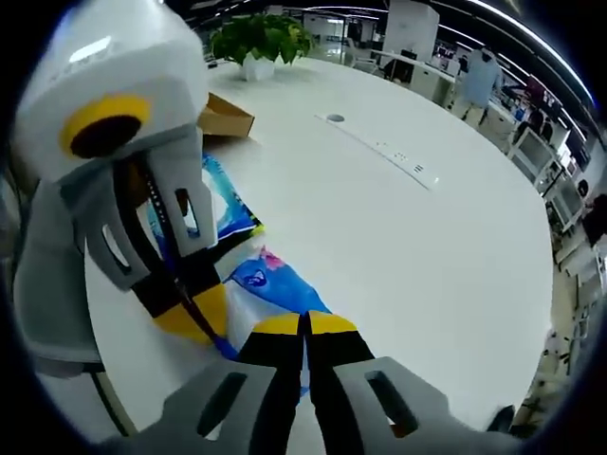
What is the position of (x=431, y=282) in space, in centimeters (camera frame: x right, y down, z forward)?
(15.3, 7.1, 19.9)

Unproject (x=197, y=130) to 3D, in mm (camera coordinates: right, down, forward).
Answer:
(-52, -46, 79)

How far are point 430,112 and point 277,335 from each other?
754mm

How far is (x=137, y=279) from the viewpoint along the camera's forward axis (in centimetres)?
7.4

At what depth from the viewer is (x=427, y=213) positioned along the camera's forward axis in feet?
0.84

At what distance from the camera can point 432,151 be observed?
357 millimetres

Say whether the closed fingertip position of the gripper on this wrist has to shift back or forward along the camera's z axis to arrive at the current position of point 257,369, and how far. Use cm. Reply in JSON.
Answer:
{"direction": "back", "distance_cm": 7.3}

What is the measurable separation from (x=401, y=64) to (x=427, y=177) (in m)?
4.21

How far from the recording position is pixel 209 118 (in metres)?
0.25

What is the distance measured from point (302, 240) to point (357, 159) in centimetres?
17.8

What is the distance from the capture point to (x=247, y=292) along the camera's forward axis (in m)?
0.14

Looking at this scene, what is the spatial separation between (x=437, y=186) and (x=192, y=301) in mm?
375

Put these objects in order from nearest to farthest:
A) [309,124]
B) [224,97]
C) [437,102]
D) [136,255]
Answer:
[136,255] < [309,124] < [224,97] < [437,102]

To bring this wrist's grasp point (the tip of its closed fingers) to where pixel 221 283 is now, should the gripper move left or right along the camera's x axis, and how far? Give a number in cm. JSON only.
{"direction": "left", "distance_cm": 6.0}

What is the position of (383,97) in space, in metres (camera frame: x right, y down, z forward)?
(0.261, -0.420, 0.526)

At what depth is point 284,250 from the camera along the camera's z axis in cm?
22.1

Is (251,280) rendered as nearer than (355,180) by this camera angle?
Yes

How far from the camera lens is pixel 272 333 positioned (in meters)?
0.08

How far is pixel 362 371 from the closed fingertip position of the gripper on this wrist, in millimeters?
78

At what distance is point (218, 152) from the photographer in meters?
0.32

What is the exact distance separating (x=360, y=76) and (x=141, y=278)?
978 mm

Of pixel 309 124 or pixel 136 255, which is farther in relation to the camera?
pixel 309 124

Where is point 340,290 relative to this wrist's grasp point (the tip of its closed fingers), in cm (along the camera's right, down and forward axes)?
(2.6, 1.3, 7.0)

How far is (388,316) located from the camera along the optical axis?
180 millimetres

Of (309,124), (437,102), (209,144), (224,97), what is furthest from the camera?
(437,102)

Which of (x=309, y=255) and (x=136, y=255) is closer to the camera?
(x=136, y=255)

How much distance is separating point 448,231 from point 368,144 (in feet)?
0.70
